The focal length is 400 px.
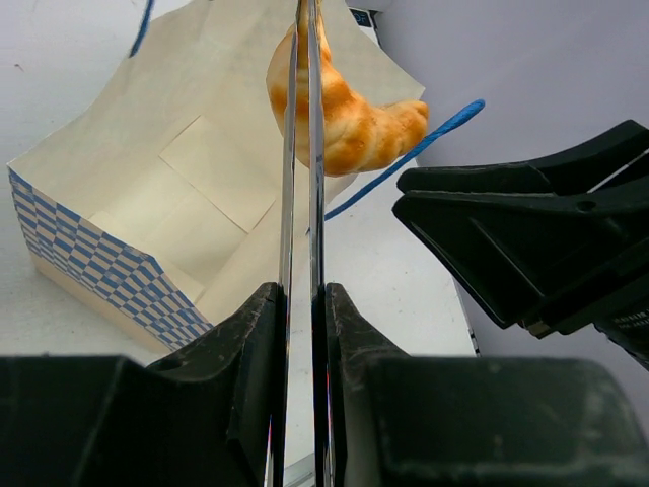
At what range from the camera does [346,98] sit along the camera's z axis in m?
0.21

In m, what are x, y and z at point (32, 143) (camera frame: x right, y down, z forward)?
(-0.306, -0.112, 0.424)

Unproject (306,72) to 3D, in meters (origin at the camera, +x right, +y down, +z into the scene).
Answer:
(-0.004, -0.077, 0.174)

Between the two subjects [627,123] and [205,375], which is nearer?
[205,375]

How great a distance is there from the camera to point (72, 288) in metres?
0.39

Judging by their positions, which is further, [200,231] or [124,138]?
[200,231]

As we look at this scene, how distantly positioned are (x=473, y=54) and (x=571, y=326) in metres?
0.62

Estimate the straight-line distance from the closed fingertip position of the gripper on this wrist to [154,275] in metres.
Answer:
0.11

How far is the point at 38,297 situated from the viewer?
1.307 ft

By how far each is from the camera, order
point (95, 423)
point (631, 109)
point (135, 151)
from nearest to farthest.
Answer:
point (95, 423) → point (135, 151) → point (631, 109)

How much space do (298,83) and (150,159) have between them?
1.170 feet

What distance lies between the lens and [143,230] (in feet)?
1.53

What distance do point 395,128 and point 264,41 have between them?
0.821 ft

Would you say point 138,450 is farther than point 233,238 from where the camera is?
No

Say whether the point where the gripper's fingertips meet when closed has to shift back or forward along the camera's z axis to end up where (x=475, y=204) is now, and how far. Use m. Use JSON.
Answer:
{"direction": "forward", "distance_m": 0.032}

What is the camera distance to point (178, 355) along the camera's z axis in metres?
0.08

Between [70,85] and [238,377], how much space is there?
511 mm

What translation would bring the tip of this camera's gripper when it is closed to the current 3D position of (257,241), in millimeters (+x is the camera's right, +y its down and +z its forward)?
(-75, -24, 387)

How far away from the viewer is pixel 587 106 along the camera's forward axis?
55.6 cm

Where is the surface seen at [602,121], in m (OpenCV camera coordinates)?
(0.396, -0.175, 0.545)

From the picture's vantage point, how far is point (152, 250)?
466 millimetres

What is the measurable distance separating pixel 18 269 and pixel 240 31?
1.076ft

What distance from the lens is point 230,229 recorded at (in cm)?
52.7

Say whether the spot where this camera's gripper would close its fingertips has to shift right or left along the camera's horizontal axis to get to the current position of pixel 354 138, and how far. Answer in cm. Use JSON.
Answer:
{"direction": "right", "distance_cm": 2.6}

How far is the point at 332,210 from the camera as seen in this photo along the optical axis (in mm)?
600

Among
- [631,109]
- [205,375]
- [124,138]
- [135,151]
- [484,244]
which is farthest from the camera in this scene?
[631,109]

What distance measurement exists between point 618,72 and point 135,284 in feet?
2.09
